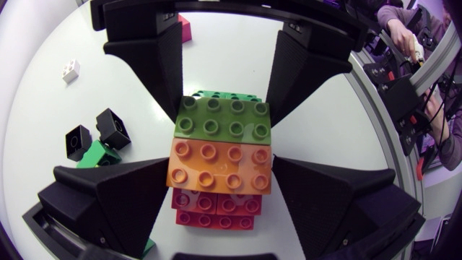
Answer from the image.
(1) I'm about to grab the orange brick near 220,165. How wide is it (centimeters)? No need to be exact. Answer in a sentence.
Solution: My estimate is 3 cm.
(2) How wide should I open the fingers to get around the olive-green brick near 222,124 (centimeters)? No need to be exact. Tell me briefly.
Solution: Something like 3 cm.
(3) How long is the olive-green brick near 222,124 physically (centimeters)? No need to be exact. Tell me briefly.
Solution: close to 6 cm
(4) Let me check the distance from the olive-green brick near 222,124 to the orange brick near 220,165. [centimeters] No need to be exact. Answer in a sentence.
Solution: They're about 3 cm apart.
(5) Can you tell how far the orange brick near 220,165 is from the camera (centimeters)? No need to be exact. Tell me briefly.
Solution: Roughly 9 cm from the viewpoint.
